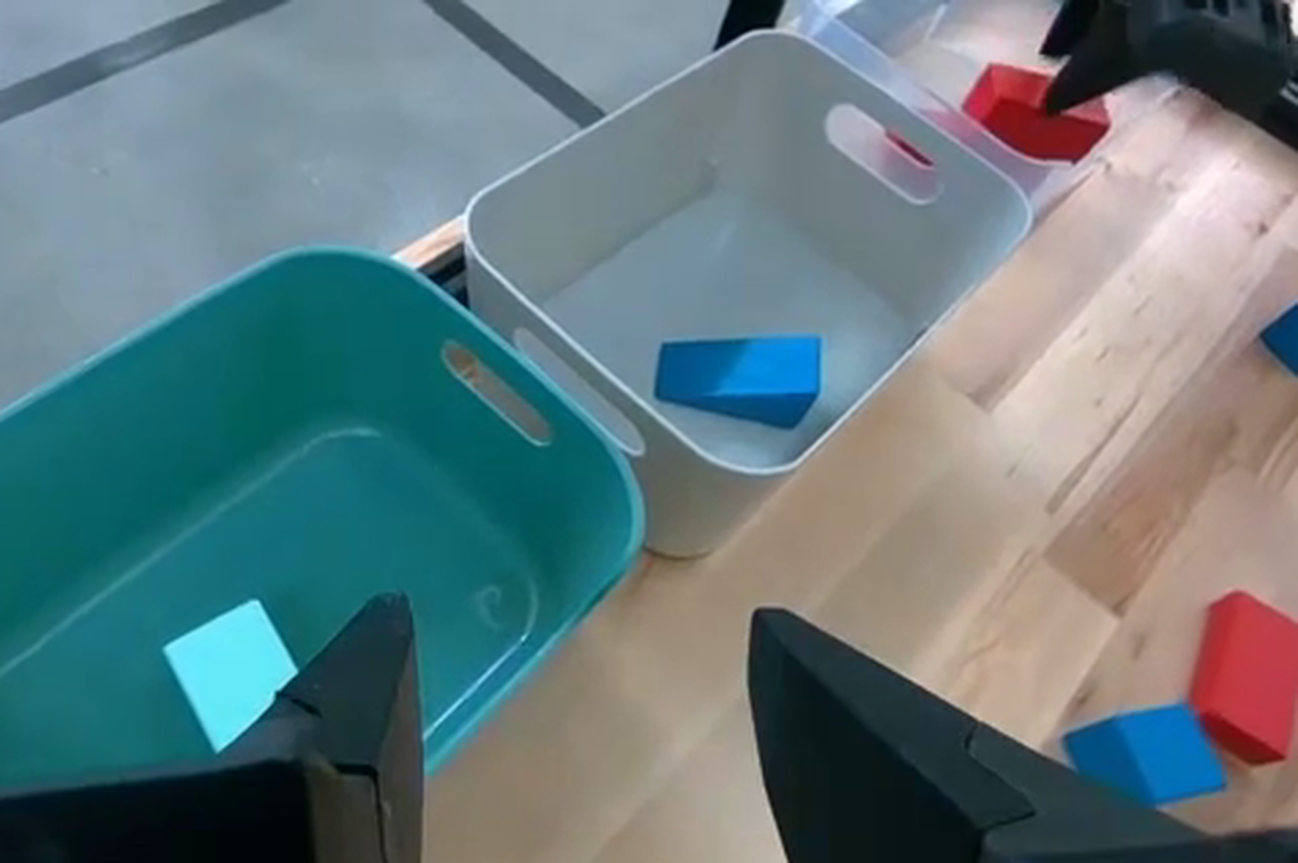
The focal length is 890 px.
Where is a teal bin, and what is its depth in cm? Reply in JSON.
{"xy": [307, 454], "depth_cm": 32.3}
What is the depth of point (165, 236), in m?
1.442
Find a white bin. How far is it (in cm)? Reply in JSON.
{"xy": [695, 228], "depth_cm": 41.0}
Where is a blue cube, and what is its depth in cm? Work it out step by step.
Location: (739, 378)
Opposite edges: (657, 382), (818, 382)
Span in pixels = 818 − 657 = 161 px
Physical span ≈ 6.4 cm
Depth = focal length × physical span / span in pixels = 890 × 6.4 / 161 = 35.4 cm
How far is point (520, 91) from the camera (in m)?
1.760
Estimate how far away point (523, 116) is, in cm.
172.5
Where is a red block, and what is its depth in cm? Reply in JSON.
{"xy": [1255, 640], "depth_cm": 33.6}
